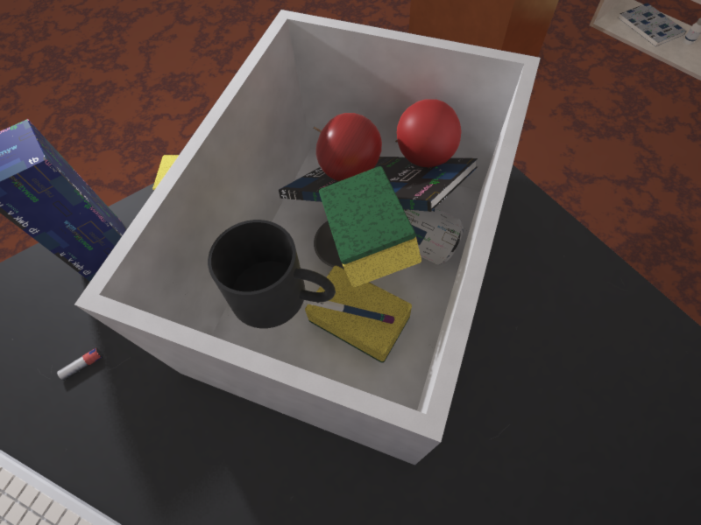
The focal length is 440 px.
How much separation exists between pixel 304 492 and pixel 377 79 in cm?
48.6

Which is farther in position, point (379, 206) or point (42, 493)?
point (42, 493)

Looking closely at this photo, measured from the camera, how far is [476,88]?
50.7 cm

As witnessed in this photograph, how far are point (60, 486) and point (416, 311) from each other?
45.4cm

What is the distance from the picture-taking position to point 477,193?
0.651 m

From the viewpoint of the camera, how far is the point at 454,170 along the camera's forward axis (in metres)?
0.515

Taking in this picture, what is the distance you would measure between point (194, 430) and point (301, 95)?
17.87 inches

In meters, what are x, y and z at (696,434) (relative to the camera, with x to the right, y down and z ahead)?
(0.380, 0.189, 0.488)

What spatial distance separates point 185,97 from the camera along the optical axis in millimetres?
1815

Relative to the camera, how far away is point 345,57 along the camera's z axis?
53.4cm

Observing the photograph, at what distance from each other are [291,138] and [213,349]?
38.0cm

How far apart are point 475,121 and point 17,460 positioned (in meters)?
0.672

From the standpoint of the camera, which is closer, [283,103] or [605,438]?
[605,438]

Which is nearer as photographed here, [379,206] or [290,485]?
[379,206]

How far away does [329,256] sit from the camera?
1.991 ft

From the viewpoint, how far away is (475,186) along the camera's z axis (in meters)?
0.648

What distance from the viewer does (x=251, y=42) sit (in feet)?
6.436

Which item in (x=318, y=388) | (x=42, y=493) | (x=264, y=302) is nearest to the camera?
(x=318, y=388)

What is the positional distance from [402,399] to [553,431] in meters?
0.170

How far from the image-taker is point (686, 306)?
129.2 cm

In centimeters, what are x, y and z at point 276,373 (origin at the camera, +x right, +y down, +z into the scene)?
(-5.4, 8.0, 32.1)

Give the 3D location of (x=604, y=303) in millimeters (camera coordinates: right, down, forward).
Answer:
(323, 52, 565)

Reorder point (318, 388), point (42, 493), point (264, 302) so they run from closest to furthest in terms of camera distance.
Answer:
point (318, 388) → point (264, 302) → point (42, 493)
